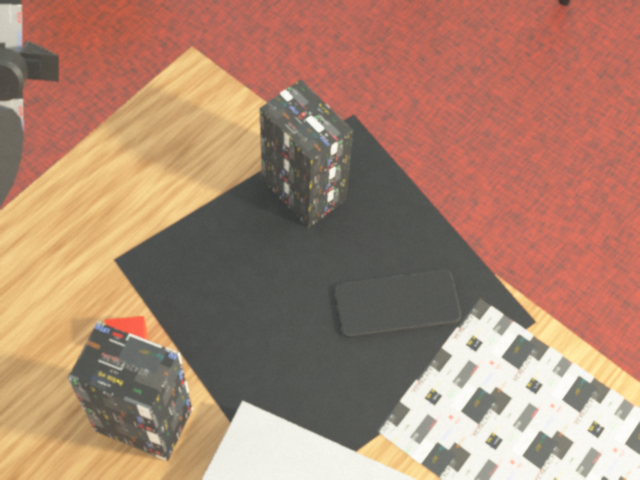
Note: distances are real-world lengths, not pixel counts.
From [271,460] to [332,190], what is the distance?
1.101 ft

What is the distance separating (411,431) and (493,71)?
4.857ft

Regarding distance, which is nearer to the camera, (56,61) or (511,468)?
(56,61)

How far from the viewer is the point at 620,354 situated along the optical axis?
223.9 centimetres

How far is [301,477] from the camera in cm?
117.6

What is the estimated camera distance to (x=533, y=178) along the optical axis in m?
2.424

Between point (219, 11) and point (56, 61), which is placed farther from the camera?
point (219, 11)

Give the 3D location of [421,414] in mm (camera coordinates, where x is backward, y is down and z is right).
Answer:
(-1250, 200, 116)

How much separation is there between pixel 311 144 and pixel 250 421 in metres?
0.315

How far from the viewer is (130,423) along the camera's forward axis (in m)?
1.133

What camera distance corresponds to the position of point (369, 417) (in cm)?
124.7

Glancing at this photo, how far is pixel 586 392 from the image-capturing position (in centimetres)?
126.8

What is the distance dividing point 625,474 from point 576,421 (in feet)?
0.256

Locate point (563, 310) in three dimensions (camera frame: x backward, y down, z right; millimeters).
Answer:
(-2280, 147, 509)

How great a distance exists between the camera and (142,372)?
3.532ft

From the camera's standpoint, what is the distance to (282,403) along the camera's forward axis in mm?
1251

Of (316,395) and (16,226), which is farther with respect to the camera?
(16,226)

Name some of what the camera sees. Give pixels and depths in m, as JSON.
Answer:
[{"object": "box", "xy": [305, 152], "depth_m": 1.216}]
